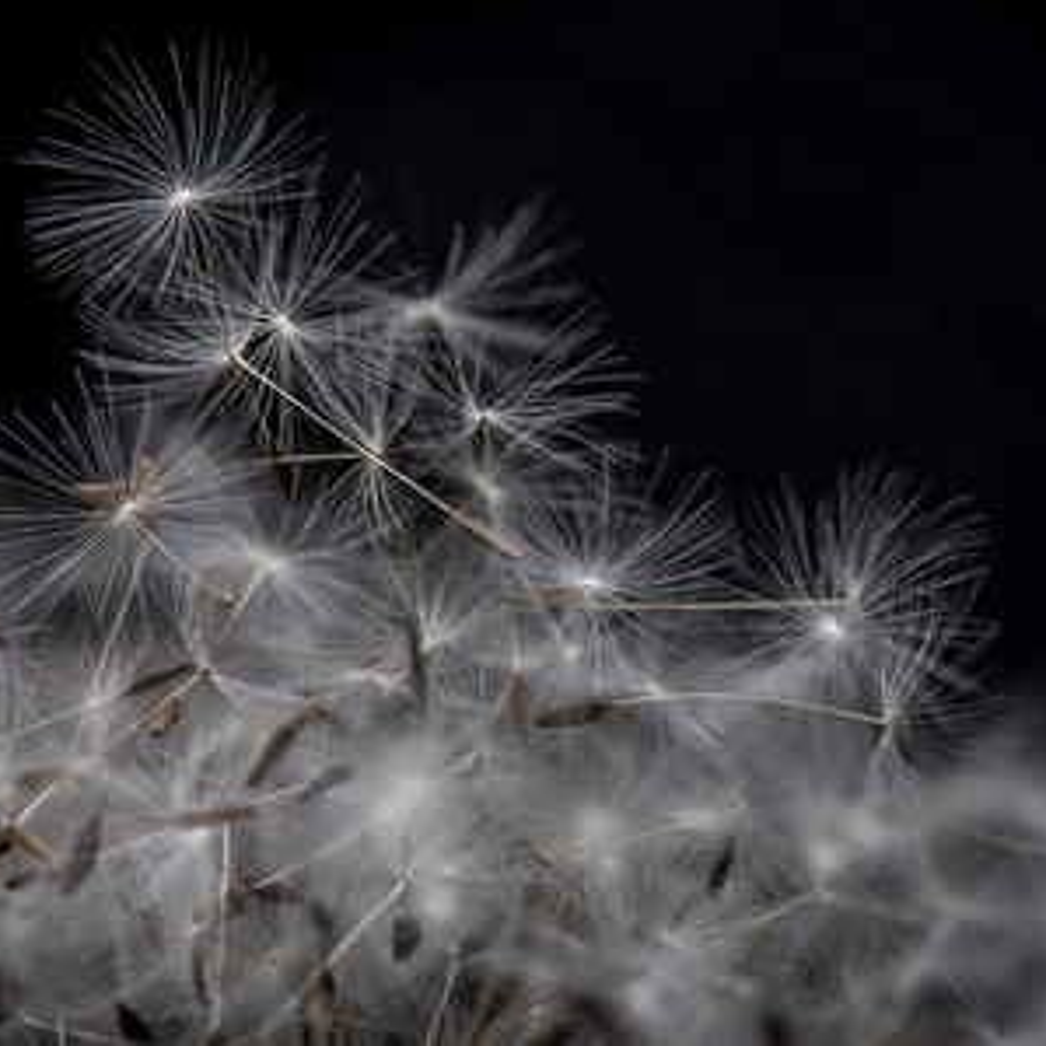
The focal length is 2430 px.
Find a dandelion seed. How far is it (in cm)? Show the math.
Position in the image: (159, 180)
Opposite edges: (47, 264), (271, 96)
Apparent size = √((271 − 47)² + (264 − 96)²) = 280 px
Real size ≈ 1.2 cm
Depth = focal length × real size / apparent size = 2430 × 1.2 / 280 = 10.4 cm
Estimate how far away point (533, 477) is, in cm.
10.4
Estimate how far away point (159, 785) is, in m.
0.099
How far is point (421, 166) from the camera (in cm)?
11.9
